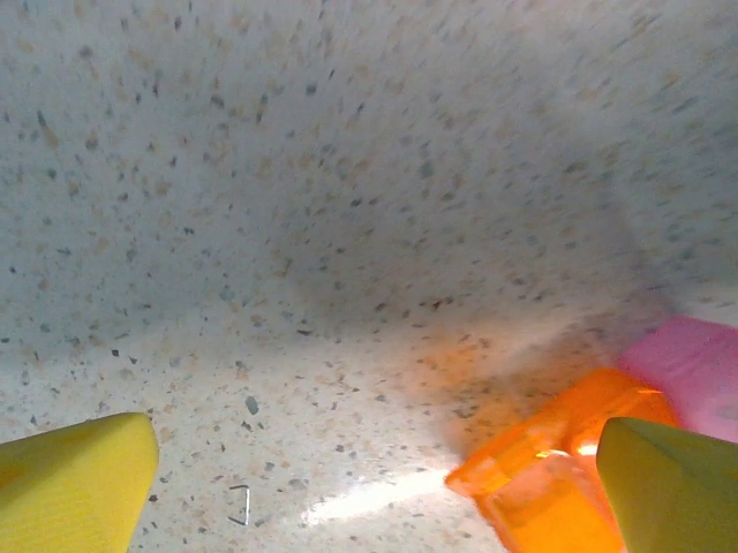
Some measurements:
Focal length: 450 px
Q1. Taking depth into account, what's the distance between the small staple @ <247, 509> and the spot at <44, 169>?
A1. 11.3 cm

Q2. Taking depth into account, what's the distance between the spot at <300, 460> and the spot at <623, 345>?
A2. 10.6 cm

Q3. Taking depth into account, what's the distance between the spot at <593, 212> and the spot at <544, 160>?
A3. 2.2 cm

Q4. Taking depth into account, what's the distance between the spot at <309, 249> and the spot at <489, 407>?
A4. 7.3 cm

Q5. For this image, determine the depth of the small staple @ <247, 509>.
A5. 13.5 cm

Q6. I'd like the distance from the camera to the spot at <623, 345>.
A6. 13.9 cm

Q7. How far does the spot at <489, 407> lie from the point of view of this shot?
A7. 13.8 cm

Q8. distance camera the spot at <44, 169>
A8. 12.1 cm

